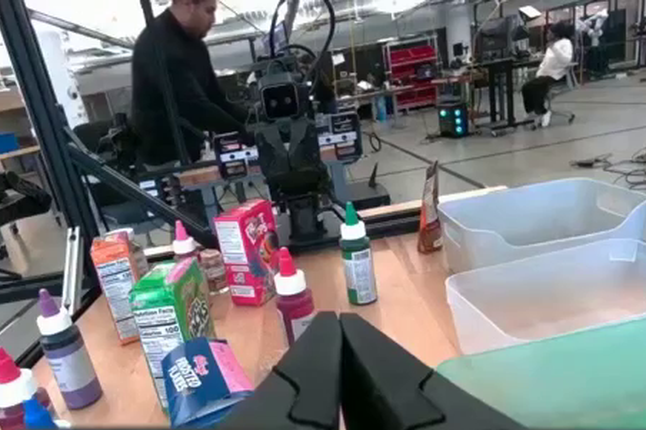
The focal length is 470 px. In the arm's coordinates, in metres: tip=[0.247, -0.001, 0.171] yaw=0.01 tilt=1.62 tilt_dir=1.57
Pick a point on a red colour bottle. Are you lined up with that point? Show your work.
Red colour bottle: at (295, 297)
Spot straight below the gripper: below the image
Error right in the image ≈ -0.034 m
Error up in the image ≈ 0.282 m
Image right, in the arm's axes = (cos(yaw), sin(yaw)) = (cos(0.01), sin(0.01)) = (1.000, 0.010)
Image up, in the arm's axes = (-sin(yaw), cos(yaw)) = (-0.010, 1.000)
Move = error right × image right + error up × image up = -0.034 × (1.000, 0.010) + 0.282 × (-0.010, 1.000) = (-0.037, 0.282) m
Goal = tip + move = (0.247, -0.001) + (-0.037, 0.282) = (0.210, 0.281) m
Length of the move = √((-0.037)² + 0.282²) = 0.284 m
Lined up (within 0.02 m)? 0.284 ≥ 0.02, so no
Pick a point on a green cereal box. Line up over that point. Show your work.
Green cereal box: at (167, 297)
Spot straight below the gripper: below the image
Error right in the image ≈ -0.131 m
Error up in the image ≈ 0.244 m
Image right, in the arm's axes = (cos(yaw), sin(yaw)) = (cos(0.01), sin(0.01)) = (1.000, 0.010)
Image up, in the arm's axes = (-sin(yaw), cos(yaw)) = (-0.010, 1.000)
Move = error right × image right + error up × image up = -0.131 × (1.000, 0.010) + 0.244 × (-0.010, 1.000) = (-0.133, 0.243) m
Goal = tip + move = (0.247, -0.001) + (-0.133, 0.243) = (0.114, 0.242) m
Length of the move = √((-0.133)² + 0.243²) = 0.277 m
Lined up before the move (within 0.02 m)? 0.277 ≥ 0.02, so no
